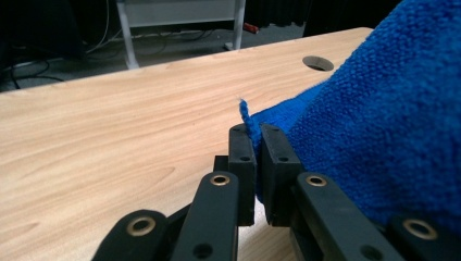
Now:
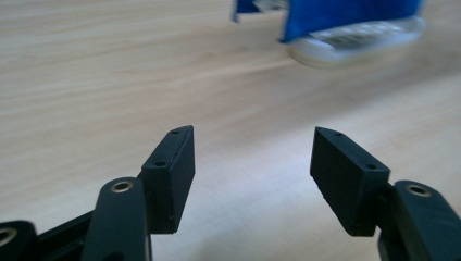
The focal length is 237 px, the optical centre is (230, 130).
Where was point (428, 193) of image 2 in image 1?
on the gripper
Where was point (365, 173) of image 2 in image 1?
on the gripper
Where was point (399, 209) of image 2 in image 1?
on the gripper
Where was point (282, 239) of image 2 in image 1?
out of view
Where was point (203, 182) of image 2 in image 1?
out of view
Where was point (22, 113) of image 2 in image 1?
out of view
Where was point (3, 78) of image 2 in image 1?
out of view
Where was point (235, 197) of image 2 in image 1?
out of view
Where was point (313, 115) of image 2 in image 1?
out of view
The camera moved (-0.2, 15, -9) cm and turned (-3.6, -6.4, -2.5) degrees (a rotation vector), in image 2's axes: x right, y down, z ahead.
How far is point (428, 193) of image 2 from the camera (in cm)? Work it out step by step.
Match in image 1: it moves with the camera, so can't triangulate
Estimated depth ≈ 6.3 cm
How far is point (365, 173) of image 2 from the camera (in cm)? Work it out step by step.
Match in image 1: it moves with the camera, so can't triangulate
Estimated depth ≈ 6.8 cm
